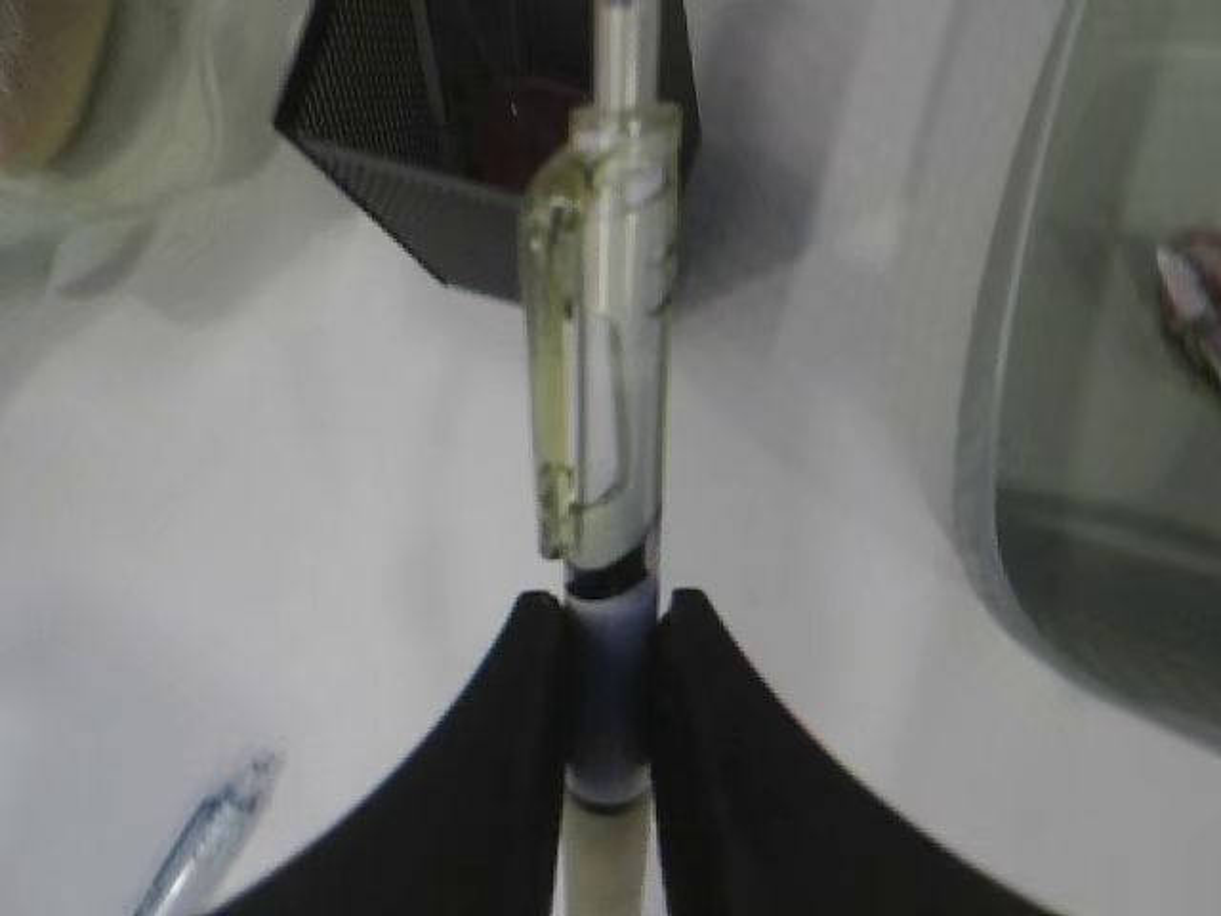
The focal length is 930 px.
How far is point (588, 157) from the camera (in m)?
0.090
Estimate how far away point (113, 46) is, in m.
0.347
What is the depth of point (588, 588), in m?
0.107
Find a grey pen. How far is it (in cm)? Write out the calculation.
Position in the image: (205, 850)
Opposite edges: (187, 823), (237, 854)
Size in pixels = √((237 − 187)² + (854 − 823)²) = 59 px
Actual size ≈ 1.9 cm
Depth = focal length × actual size ÷ size in pixels = 930 × 1.9 ÷ 59 = 29.9 cm
